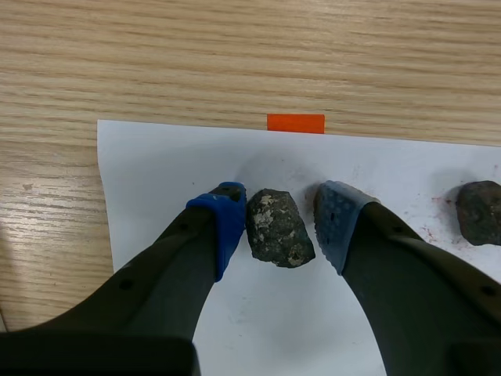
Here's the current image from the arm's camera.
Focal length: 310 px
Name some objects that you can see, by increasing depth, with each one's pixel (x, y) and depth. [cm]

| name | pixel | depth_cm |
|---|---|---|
| orange paper strip | [279, 122] | 10.7 |
| white paper sheet | [261, 319] | 13.9 |

